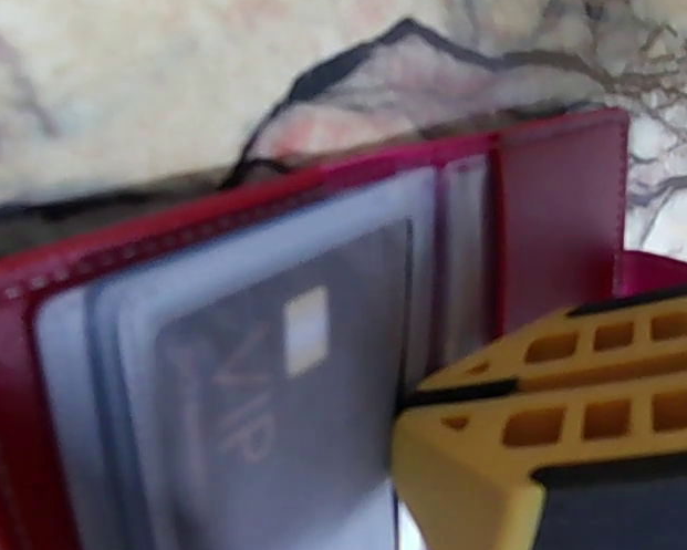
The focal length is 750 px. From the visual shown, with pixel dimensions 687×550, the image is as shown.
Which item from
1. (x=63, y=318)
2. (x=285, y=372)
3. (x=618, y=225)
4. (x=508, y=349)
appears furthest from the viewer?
(x=618, y=225)

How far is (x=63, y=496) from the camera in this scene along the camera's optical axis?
8.1cm

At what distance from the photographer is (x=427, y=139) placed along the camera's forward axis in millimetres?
127

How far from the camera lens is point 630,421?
0.097 meters

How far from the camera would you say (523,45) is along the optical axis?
0.145 m

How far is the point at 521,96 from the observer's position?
14.8 centimetres

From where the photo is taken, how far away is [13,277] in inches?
2.80

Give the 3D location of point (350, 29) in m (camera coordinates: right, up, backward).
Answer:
(0.002, 0.037, -0.108)

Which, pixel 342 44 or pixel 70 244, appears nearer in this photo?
pixel 70 244

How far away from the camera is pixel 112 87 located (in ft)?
0.268

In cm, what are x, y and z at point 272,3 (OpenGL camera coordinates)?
(-0.9, 3.7, -9.6)

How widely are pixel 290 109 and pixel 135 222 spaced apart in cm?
3.2

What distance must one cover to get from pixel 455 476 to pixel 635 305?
1.92 inches

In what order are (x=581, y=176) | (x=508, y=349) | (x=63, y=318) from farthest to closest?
(x=581, y=176) > (x=508, y=349) > (x=63, y=318)

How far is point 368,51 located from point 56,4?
0.052 meters

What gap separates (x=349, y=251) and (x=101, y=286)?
4.0cm

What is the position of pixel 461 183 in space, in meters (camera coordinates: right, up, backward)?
(0.021, 0.016, -0.127)

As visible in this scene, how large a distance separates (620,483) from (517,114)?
0.276 feet

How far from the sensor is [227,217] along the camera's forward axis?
9.2 cm

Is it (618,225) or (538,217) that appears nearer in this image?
(538,217)

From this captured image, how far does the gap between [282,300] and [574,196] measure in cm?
9.0

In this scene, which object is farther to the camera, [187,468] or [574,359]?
[574,359]

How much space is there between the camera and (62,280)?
76 millimetres
